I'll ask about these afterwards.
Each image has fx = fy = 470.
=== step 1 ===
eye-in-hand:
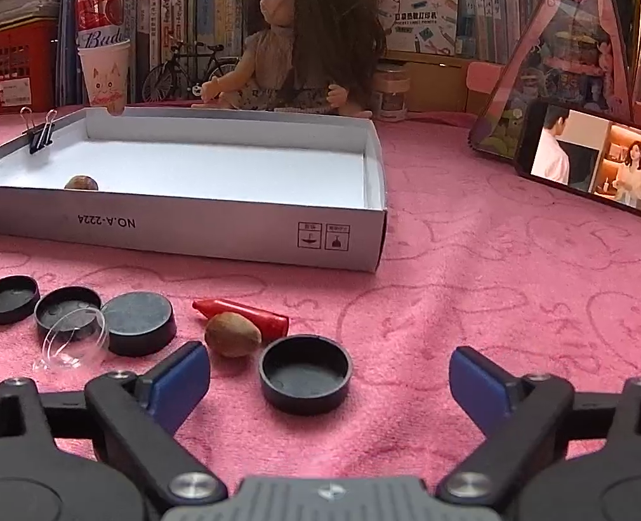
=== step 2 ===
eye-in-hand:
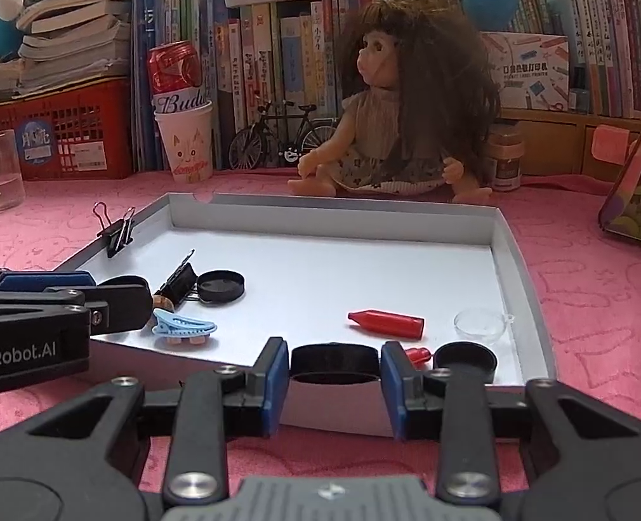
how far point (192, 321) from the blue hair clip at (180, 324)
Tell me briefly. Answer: Roughly 8 millimetres in a straight line.
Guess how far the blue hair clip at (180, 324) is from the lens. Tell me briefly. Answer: 266 millimetres, roughly.
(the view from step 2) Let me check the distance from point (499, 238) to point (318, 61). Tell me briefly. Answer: Estimated: 380 millimetres.
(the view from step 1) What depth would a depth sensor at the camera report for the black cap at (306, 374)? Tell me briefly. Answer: Roughly 172 millimetres.
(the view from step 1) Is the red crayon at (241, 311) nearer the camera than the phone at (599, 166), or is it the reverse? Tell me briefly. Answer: The red crayon, it seems.
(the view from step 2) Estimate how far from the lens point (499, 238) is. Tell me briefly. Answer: Maybe 346 millimetres.
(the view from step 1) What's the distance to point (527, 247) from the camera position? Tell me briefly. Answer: About 285 millimetres.
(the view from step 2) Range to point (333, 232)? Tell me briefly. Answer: Approximately 402 millimetres.
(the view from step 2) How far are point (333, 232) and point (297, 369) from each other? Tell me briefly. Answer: The distance is about 265 millimetres.
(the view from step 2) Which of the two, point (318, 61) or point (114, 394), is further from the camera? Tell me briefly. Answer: That would be point (318, 61).
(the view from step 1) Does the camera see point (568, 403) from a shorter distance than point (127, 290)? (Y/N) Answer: Y.
